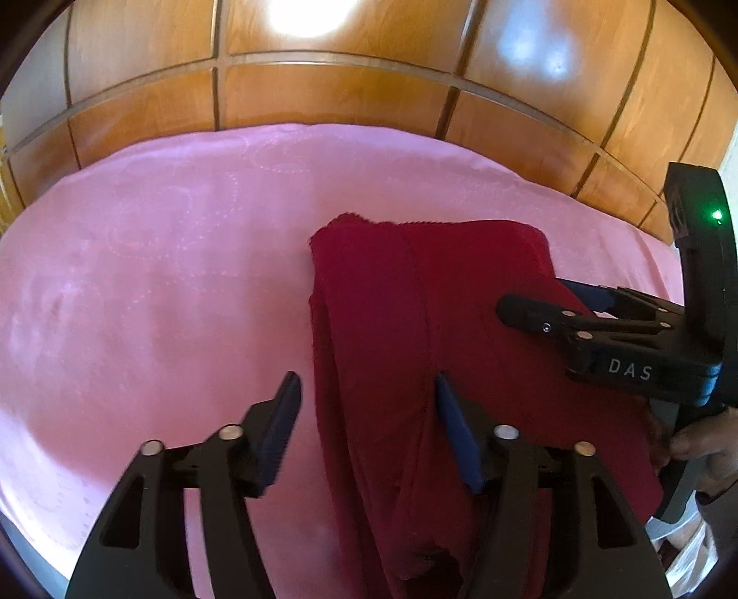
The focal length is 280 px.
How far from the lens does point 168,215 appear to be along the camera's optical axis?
0.22 metres

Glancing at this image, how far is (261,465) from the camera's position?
6.5 centimetres

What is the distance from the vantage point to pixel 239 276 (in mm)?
188

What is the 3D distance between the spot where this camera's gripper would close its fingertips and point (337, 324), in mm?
37

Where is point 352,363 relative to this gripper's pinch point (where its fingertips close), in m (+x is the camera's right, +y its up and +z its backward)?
(-0.008, 0.006, -0.008)

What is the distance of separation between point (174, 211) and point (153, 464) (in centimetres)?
25.7

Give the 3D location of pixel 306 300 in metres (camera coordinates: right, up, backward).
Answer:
(-0.041, 0.004, -0.186)

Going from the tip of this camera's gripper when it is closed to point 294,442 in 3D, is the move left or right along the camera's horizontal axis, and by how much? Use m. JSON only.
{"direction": "left", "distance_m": 0.038}

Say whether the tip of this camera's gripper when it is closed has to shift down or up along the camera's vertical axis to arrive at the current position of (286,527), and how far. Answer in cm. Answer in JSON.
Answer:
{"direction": "down", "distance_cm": 7.1}

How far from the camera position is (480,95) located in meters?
0.36

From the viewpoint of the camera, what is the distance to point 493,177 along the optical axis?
403 millimetres

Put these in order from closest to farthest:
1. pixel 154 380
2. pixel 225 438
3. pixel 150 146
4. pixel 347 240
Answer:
1. pixel 225 438
2. pixel 154 380
3. pixel 347 240
4. pixel 150 146

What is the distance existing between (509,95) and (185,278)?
551 mm

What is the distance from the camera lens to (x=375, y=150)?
36.0cm

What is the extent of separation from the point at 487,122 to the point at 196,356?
1.794 feet

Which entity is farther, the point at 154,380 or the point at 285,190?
the point at 285,190

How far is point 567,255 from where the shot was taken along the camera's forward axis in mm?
301

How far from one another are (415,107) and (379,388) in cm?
46.1

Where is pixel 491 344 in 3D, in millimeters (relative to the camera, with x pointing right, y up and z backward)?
(71, -22, -152)

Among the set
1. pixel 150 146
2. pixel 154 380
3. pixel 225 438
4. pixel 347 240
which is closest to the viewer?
pixel 225 438

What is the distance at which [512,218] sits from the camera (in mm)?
322

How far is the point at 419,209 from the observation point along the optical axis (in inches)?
11.16

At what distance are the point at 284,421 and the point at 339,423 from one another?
0.04 metres

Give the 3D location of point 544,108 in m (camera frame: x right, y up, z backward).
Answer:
(0.331, 0.374, -0.357)

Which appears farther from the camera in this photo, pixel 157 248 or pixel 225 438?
pixel 157 248

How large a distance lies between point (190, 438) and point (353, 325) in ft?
0.36
